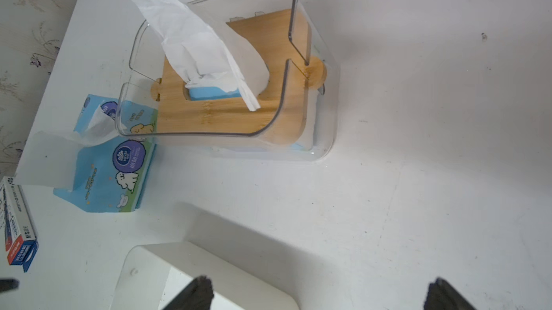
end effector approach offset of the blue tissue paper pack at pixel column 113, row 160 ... 221 millimeters
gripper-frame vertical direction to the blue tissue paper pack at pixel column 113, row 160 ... down
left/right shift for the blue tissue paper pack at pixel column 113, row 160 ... left: 251 millimeters
